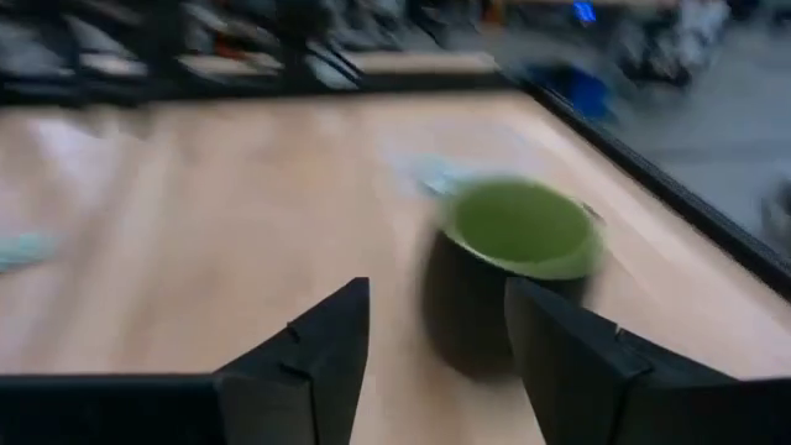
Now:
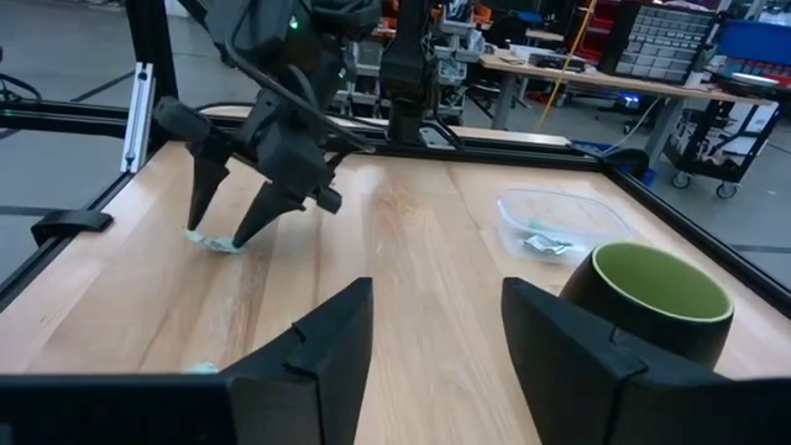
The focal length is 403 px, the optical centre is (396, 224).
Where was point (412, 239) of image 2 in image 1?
[289, 196]
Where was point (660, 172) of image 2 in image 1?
[613, 85]
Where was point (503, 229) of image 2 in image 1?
[403, 171]
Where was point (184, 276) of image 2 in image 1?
out of view
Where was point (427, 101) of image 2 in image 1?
[314, 30]
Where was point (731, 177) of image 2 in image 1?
[683, 82]
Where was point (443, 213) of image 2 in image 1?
[332, 160]
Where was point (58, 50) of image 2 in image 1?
out of view
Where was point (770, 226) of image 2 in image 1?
[717, 129]
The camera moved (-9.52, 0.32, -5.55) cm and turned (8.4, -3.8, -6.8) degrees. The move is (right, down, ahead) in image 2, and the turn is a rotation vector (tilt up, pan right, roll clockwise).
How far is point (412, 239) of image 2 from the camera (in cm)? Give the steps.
In image 1: (289, 196)
Lens distortion: small
Corrected for the turn = (289, 196) rotated by (-8.4, 3.8, 6.8) degrees = (318, 244)
Parallax in x = 318 - 412 = -94 px
Pixels from centre = 318 - 396 = -78 px
Depth = (focal length * move right - pixels from centre * move ahead) / parallax = (403 * (-9.52) - (-78) * (-5.55)) / (-94) = (-3836.56 - 432.9) / (-94) = -4269.46 / (-94) = 45.4 cm
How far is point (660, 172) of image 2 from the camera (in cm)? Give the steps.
In image 1: (613, 85)
Lens distortion: small
Corrected for the turn = (613, 85) rotated by (-8.4, 3.8, 6.8) degrees = (652, 172)
Parallax in x = 652 - 660 = -8 px, too small to triangulate
Depth ≈ 307.8 cm
